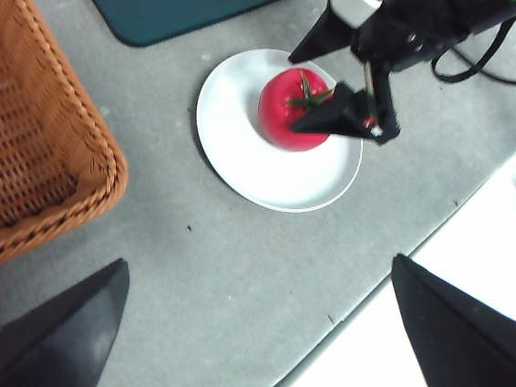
Input: Is the straight-line distance from the robot's fingertips to the plate at (284, 181) more than 10 cm? Return a boolean.
Output: True
Input: To be centred horizontally in the shot, must the brown wicker basket at (46, 170) move to the right or to the left?
Output: Right
Input: Could the fingertips reach the tomato at (284, 103) only by traveling more than 50 cm in a straight line? Return a boolean.
Output: False
